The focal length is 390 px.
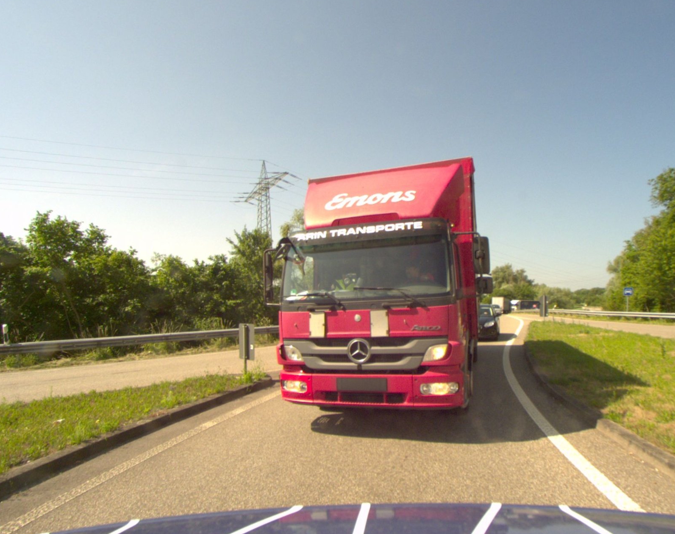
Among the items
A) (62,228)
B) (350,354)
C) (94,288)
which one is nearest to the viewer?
(350,354)

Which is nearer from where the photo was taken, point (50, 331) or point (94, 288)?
point (50, 331)

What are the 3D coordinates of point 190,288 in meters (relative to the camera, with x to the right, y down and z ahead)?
(-7.81, 1.26, 21.62)

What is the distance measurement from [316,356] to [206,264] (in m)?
23.5

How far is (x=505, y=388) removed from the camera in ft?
22.7

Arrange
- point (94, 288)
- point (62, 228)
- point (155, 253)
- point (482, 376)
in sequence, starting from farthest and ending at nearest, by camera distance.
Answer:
point (155, 253)
point (94, 288)
point (62, 228)
point (482, 376)

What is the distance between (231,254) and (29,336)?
13643mm

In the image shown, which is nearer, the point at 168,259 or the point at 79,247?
the point at 79,247

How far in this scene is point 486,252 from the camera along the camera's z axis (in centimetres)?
426

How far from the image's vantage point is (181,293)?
20.4 m

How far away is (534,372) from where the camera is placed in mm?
7682

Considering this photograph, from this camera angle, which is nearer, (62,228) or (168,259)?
(62,228)

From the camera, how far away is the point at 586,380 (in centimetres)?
654

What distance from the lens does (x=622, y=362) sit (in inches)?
330

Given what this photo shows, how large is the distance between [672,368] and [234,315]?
21.6m

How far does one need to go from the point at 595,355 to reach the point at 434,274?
725 cm

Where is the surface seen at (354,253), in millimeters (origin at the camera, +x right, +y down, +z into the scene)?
(215, -143, 4493)

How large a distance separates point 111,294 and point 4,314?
13.2 feet

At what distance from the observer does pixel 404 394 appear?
3892mm

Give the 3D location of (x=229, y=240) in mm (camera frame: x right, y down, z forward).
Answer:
(-7794, -1850, 29773)

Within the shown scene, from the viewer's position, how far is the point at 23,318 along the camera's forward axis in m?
18.5

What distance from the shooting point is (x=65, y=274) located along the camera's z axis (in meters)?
18.1

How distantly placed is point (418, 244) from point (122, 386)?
8.20 meters
